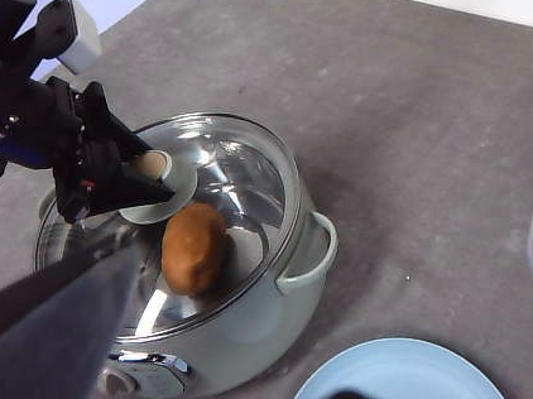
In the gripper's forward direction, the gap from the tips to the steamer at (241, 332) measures 26 cm.
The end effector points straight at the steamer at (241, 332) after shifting 8 cm to the left and 24 cm down.
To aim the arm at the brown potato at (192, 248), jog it 13 cm to the left and 21 cm down.
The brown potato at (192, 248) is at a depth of 51 cm.
